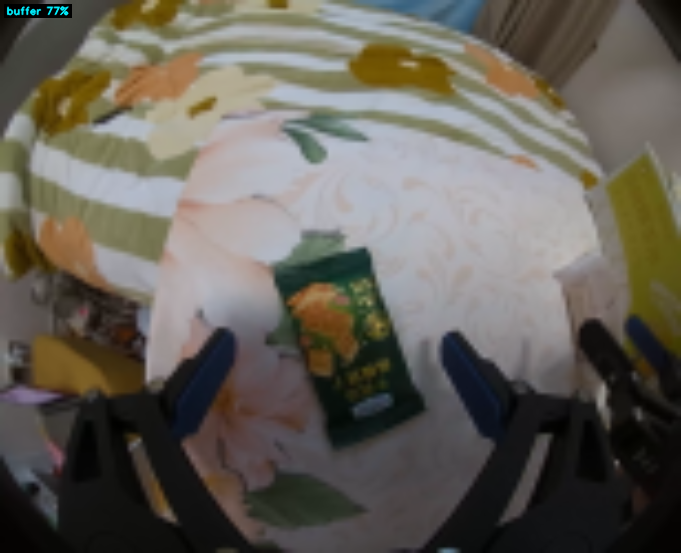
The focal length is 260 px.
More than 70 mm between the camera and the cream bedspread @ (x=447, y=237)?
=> yes
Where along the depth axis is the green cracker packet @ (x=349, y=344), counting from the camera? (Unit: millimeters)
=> 129
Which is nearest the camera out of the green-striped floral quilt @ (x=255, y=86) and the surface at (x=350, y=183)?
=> surface at (x=350, y=183)
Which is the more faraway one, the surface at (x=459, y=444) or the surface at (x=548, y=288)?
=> surface at (x=548, y=288)
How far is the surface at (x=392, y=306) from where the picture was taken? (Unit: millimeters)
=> 145
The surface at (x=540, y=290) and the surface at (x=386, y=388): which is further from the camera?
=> surface at (x=540, y=290)
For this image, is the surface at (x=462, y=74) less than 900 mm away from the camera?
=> yes
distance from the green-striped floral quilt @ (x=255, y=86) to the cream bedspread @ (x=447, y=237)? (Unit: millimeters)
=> 513
